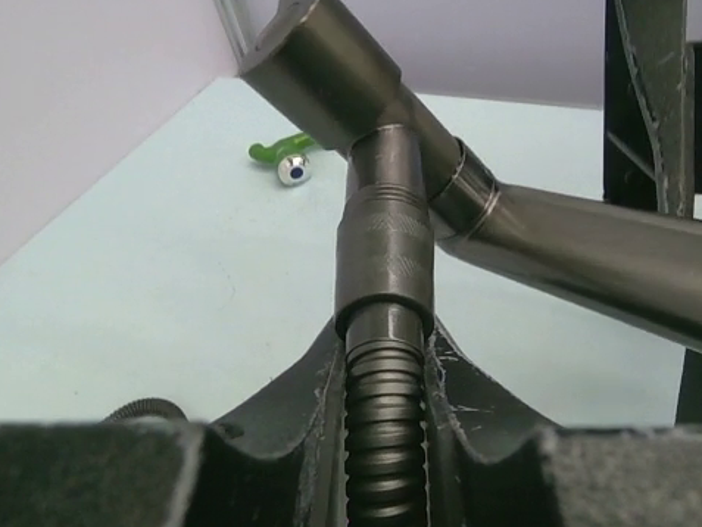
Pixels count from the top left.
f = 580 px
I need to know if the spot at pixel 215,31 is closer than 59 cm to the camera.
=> no
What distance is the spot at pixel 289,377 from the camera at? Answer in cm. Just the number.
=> 10
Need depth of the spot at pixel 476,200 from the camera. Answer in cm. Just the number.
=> 16
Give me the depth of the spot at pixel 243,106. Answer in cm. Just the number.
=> 83
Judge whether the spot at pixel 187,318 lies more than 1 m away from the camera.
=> no
